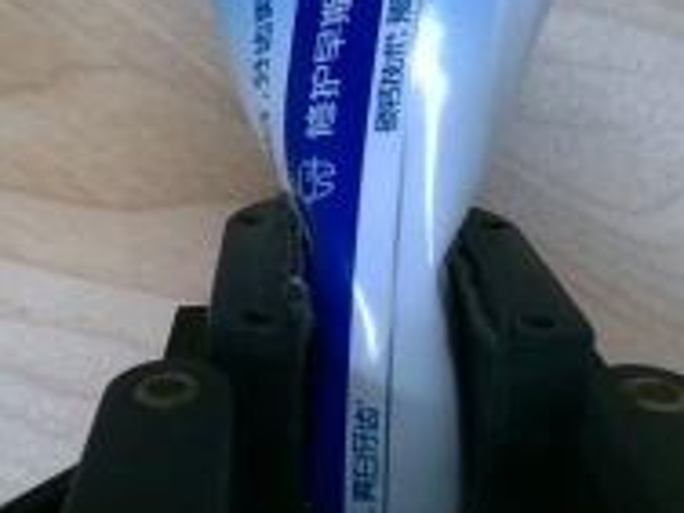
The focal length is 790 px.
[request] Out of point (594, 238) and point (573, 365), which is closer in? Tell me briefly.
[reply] Out of point (594, 238) and point (573, 365), closest to the camera is point (573, 365).
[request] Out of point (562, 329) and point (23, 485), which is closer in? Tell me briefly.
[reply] Out of point (562, 329) and point (23, 485), closest to the camera is point (562, 329).
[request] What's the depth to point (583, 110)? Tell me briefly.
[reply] Point (583, 110) is at a depth of 5.0 in.
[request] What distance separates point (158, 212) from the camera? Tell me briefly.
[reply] From where the picture was taken, point (158, 212) is about 5.1 in away.
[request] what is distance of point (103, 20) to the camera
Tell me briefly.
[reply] Looking through the camera, point (103, 20) is about 5.2 in away.
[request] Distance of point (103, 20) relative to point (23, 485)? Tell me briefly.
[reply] The distance from point (23, 485) to point (103, 20) is 3.1 in.
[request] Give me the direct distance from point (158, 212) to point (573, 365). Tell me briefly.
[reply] The distance from point (158, 212) to point (573, 365) is 3.1 in.
